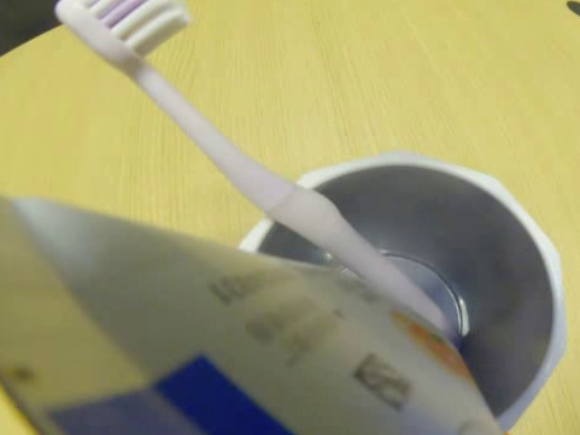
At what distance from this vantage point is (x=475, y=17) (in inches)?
13.03

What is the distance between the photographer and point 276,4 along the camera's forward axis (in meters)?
0.364

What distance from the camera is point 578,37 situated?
1.015ft

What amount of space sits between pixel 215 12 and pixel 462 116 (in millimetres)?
295

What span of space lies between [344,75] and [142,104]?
0.578 feet

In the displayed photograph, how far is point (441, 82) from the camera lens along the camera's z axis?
0.290 m

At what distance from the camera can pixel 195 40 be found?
347 millimetres

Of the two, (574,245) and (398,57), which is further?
(398,57)

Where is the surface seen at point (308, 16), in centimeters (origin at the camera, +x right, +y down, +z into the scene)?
(0.3, -23.2, 34.7)

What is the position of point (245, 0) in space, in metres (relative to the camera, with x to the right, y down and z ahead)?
(-0.070, -0.276, 0.375)

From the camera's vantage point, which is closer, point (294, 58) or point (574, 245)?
point (574, 245)

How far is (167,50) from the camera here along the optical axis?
0.347m

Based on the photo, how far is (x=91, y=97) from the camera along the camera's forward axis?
0.333 m

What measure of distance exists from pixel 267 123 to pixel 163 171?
0.285ft

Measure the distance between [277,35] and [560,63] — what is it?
0.924 ft

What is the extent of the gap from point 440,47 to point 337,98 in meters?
0.124

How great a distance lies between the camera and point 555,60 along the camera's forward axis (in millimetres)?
295

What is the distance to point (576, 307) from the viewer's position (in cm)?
20.0

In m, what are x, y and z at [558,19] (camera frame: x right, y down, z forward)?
(0.295, -0.290, 0.327)

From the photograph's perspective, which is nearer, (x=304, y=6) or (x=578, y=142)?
(x=578, y=142)

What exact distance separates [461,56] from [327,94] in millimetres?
136
